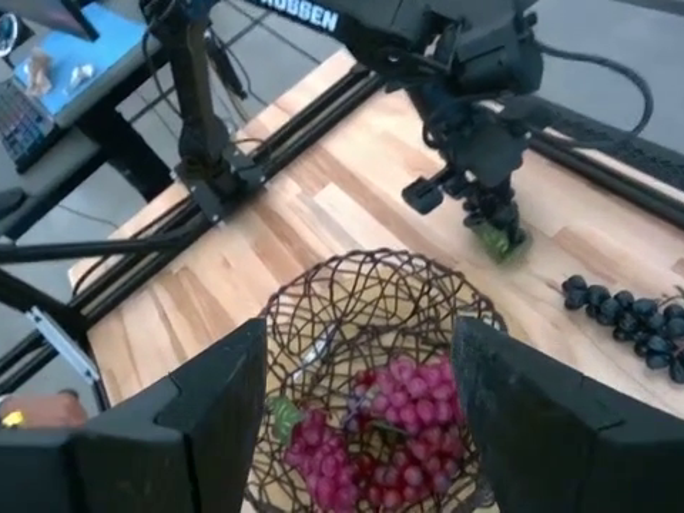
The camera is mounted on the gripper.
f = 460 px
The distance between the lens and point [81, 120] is 1041 millimeters.
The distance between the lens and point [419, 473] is 447 millimeters.
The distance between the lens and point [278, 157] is 853 millimeters.
